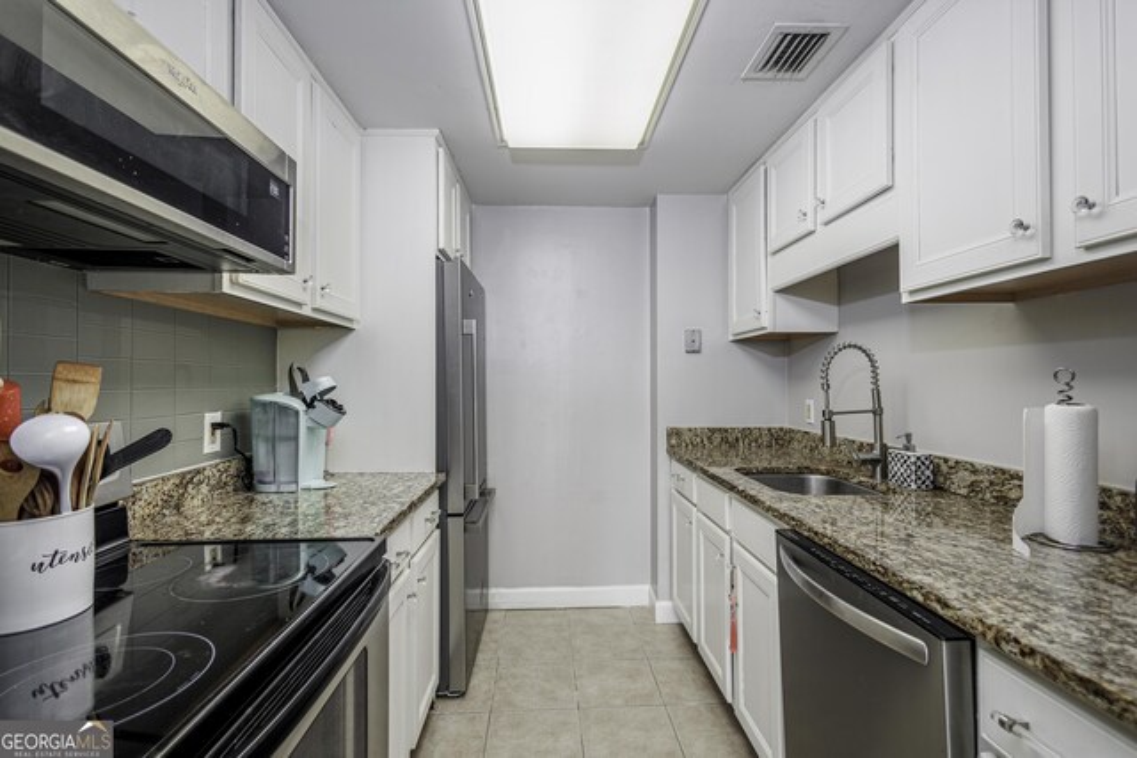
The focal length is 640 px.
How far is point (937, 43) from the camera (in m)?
1.544
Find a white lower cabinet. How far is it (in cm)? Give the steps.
Location: (425, 627)
Edges: (416, 742), (432, 533)
Apparent size = √((432 − 416)² + (742 − 533)²) = 210 px
Actual size ≈ 65.6 cm
Distance = focal length × actual size / apparent size = 640 × 65.6 / 210 = 199.9 cm
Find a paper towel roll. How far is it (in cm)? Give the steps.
Location: (1070, 473)
Edges: (1070, 405), (1072, 544)
Apparent size = √((1072 − 1070)² + (544 − 405)²) = 139 px
Actual size ≈ 27.8 cm
Distance = focal length × actual size / apparent size = 640 × 27.8 / 139 = 128.0 cm
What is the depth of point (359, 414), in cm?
226.8
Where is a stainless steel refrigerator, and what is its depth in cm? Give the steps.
Location: (462, 467)
Edges: (459, 261), (462, 691)
Apparent size = √((462 − 459)² + (691 − 261)²) = 430 px
Actual size ≈ 152.8 cm
Distance = focal length × actual size / apparent size = 640 × 152.8 / 430 = 227.4 cm
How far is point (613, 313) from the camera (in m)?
3.189
